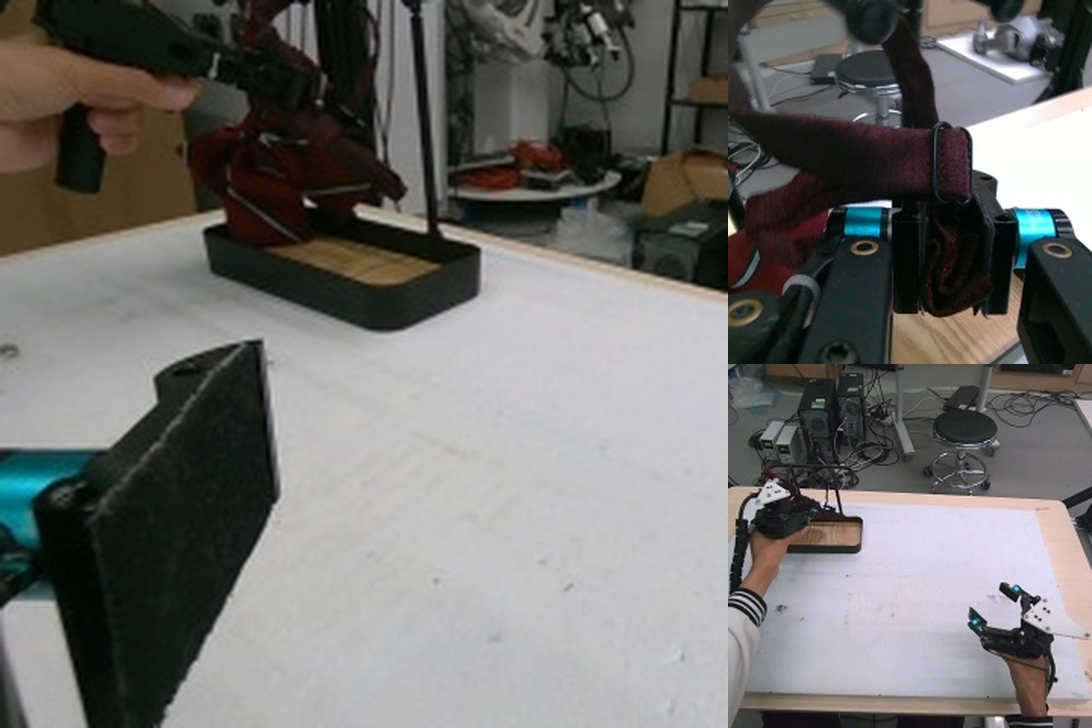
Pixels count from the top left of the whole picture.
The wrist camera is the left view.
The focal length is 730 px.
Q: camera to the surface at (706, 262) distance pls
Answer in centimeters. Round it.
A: 154cm
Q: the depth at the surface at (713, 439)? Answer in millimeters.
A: 303mm
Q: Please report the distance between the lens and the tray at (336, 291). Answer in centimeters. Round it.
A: 45cm
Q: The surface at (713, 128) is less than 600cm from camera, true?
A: yep
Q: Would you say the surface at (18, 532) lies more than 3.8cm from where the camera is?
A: yep
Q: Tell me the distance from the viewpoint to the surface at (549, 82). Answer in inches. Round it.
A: 127in
